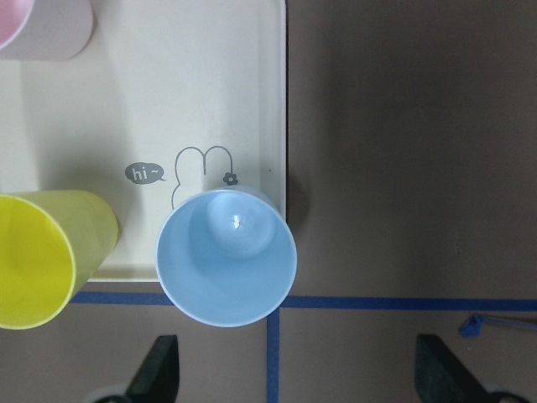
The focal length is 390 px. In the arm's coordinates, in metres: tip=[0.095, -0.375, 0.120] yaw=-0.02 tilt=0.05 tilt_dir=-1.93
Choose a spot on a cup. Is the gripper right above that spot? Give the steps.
Cup: at (36, 270)
Spot straight below the gripper: (295, 294)
Offset right in the image ≈ -0.171 m
Offset up in the image ≈ 0.001 m
Image right, in the arm's axes = (cos(yaw), sin(yaw)) = (cos(-0.02), sin(-0.02)) = (1.000, -0.020)
Image up, in the arm's axes = (-sin(yaw), cos(yaw)) = (0.020, 1.000)
Move = offset right × image right + offset up × image up = -0.171 × (1.000, -0.020) + 0.001 × (0.020, 1.000) = (-0.171, 0.004) m
New position = tip + move = (0.095, -0.375) + (-0.171, 0.004) = (-0.076, -0.371) m
Distance to move = √((-0.171)² + 0.004²) = 0.171 m
Lined up (within 0.02 m)? 0.171 ≥ 0.02, so no
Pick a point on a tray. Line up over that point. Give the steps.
Tray: at (164, 113)
Spot straight below the gripper: (295, 294)
Offset right in the image ≈ -0.088 m
Offset up in the image ≈ 0.103 m
Image right, in the arm's axes = (cos(yaw), sin(yaw)) = (cos(-0.02), sin(-0.02)) = (1.000, -0.020)
Image up, in the arm's axes = (-sin(yaw), cos(yaw)) = (0.020, 1.000)
Move = offset right × image right + offset up × image up = -0.088 × (1.000, -0.020) + 0.103 × (0.020, 1.000) = (-0.086, 0.105) m
New position = tip + move = (0.095, -0.375) + (-0.086, 0.105) = (0.009, -0.270) m
Distance to move = √((-0.086)² + 0.105²) = 0.136 m
Lined up already (within 0.02 m)? 0.136 ≥ 0.02, so no
